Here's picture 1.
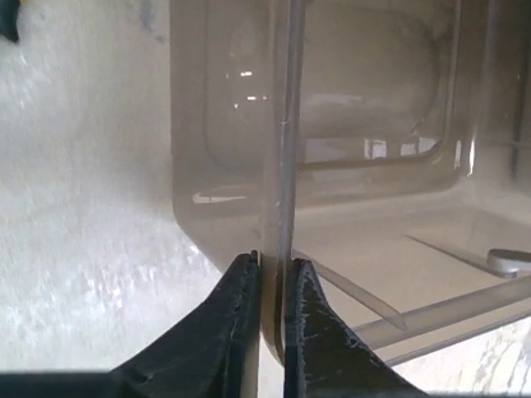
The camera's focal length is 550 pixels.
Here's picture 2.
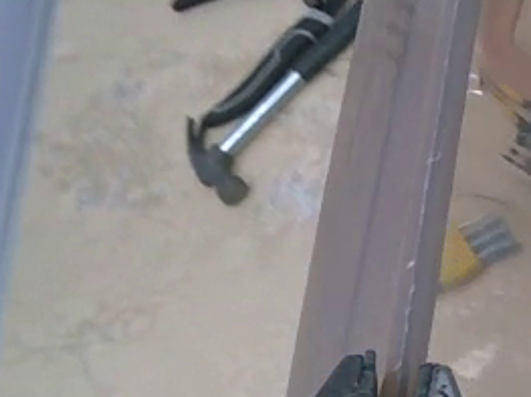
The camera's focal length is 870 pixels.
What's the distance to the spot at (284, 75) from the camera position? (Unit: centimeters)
About 54.1 centimeters.
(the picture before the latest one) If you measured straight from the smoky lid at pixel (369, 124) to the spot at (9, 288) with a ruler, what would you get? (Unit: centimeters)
About 17.5 centimeters.
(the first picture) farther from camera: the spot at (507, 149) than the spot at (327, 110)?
Yep.
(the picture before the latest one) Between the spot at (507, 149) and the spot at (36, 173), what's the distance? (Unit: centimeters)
About 24.6 centimeters.
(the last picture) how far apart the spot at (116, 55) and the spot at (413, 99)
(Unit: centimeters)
About 50.5 centimeters.
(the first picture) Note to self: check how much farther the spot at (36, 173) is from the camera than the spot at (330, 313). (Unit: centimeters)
About 9.8 centimeters.
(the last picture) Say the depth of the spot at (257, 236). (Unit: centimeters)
About 51.6 centimeters.
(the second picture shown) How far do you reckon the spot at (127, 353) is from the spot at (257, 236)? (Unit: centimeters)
About 10.4 centimeters.
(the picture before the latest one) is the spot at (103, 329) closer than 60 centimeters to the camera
Yep.
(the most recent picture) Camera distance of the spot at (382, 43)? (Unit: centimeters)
About 17.1 centimeters.
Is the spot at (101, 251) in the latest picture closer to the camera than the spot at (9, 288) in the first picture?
Nope.
